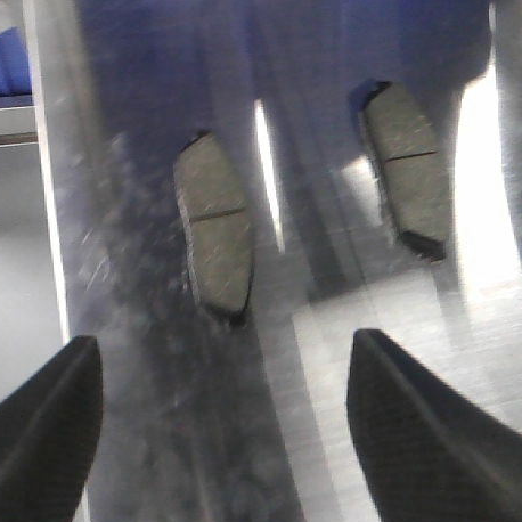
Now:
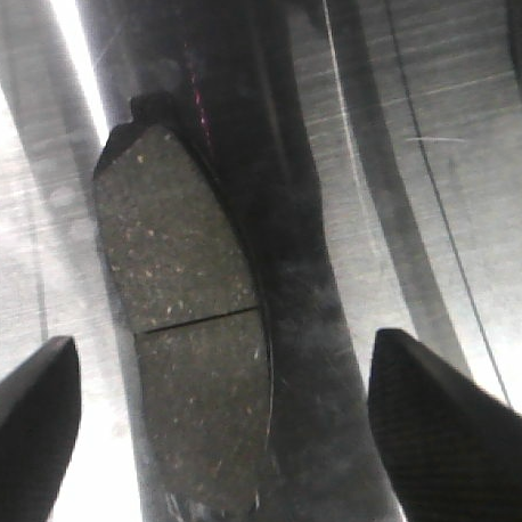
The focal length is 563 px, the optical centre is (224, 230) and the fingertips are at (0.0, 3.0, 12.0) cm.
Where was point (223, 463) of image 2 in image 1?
[230, 281]
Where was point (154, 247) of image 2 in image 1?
[202, 181]
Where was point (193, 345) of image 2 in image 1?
[217, 224]
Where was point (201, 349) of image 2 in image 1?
[220, 225]
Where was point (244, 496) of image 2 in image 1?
[239, 299]
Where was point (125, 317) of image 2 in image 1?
[186, 209]
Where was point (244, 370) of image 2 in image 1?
[239, 236]
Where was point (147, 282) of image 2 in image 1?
[198, 195]
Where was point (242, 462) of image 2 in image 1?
[238, 281]
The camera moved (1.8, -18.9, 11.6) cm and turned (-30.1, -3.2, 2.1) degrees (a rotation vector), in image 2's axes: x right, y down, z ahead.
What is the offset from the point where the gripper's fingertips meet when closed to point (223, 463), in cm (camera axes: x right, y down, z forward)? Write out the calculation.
In image 1: (230, 281)
Lens distortion: small
Corrected for the turn = (230, 281) rotated by (30.1, 3.2, -2.1) degrees = (261, -33)
Shift in y = -33 - 463 = -496 px
Pixels from centre = -33 - 230 = -263 px
Depth = (focal length * move down - pixels from centre * move ahead) / shift = (563 * (-18.9) - (-263) * 11.6) / (-496) = (-10640.7 - (-3050.8)) / (-496) = -7589.9 / (-496) = 15.3 cm
Right of the camera = (x - centre x) * depth / focal length = (223 - 224) * 15.3 / 563 = 0.0 cm
Down from the camera = (y - centre y) * depth / focal length = (463 - 230) * 15.3 / 563 = 6.3 cm
Offset = (right, down, depth) - fingertips = (0.0, 6.3, 15.3) - (0.0, 3.0, 12.0) = (0.0, 3.3, 3.3) cm
Between the fingers? no
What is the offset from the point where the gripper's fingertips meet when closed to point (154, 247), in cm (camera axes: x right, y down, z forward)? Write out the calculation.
In image 1: (202, 181)
Lens distortion: small
Corrected for the turn = (202, 181) rotated by (30.1, 3.2, -2.1) degrees = (224, -165)
Shift in y = -165 - 247 = -412 px
Pixels from centre = -165 - 230 = -395 px
Depth = (focal length * move down - pixels from centre * move ahead) / shift = (563 * (-18.9) - (-395) * 11.6) / (-412) = (-10640.7 - (-4582)) / (-412) = -6058.7 / (-412) = 14.7 cm
Right of the camera = (x - centre x) * depth / focal length = (154 - 224) * 14.7 / 563 = -1.8 cm
Down from the camera = (y - centre y) * depth / focal length = (247 - 230) * 14.7 / 563 = 0.4 cm
Offset = (right, down, depth) - fingertips = (-1.8, 0.4, 14.7) - (0.0, 3.0, 12.0) = (-1.8, -2.6, 2.7) cm
Between the fingers? no
